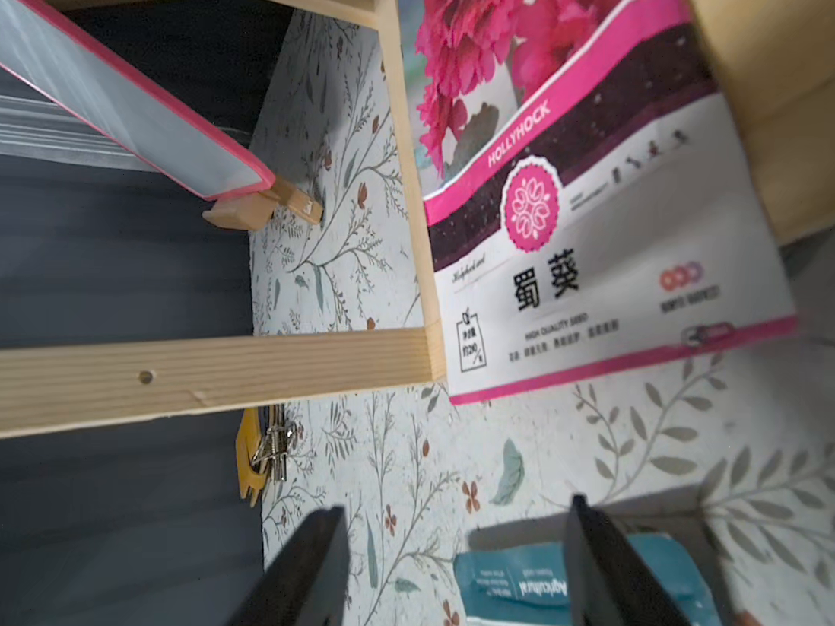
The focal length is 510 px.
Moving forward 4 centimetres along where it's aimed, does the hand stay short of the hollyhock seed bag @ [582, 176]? Yes
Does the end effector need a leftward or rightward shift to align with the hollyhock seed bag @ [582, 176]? Right
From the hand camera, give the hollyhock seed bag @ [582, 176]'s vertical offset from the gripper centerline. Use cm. Up by 4.4 centimetres
